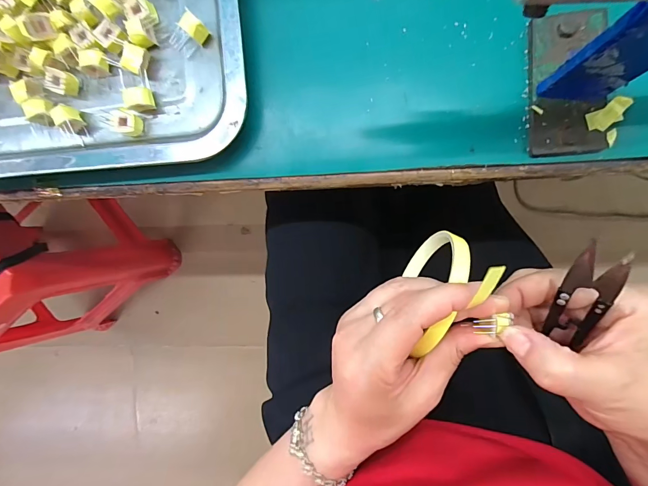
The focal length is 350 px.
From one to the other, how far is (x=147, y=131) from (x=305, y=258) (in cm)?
21.8

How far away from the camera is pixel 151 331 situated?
1027 mm

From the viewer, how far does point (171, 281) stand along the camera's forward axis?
99.3 cm

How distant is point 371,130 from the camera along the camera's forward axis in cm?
22.6

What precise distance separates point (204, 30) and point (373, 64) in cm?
10.8

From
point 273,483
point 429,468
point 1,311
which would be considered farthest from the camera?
point 1,311

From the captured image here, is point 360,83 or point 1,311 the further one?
point 1,311

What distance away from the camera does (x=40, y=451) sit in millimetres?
1073

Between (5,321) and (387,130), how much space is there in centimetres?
78.0

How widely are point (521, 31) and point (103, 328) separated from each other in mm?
1162

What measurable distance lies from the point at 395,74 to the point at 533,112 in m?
0.09

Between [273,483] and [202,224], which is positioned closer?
[273,483]

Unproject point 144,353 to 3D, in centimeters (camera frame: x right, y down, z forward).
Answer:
(-53.2, 32.7, 104.0)

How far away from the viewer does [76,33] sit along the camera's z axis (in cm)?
22.7

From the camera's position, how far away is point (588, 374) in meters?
0.17

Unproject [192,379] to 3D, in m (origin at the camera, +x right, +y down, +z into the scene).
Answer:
(-0.400, 0.415, 1.068)

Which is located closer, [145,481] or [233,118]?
[233,118]

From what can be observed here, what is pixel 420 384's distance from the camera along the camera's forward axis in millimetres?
198

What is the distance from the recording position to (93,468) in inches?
42.77

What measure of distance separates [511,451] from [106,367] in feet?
3.62

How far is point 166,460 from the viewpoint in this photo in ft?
3.55

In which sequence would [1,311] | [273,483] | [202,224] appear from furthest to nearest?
1. [202,224]
2. [1,311]
3. [273,483]

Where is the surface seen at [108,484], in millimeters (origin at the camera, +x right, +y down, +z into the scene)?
(-672, 754, 1097)
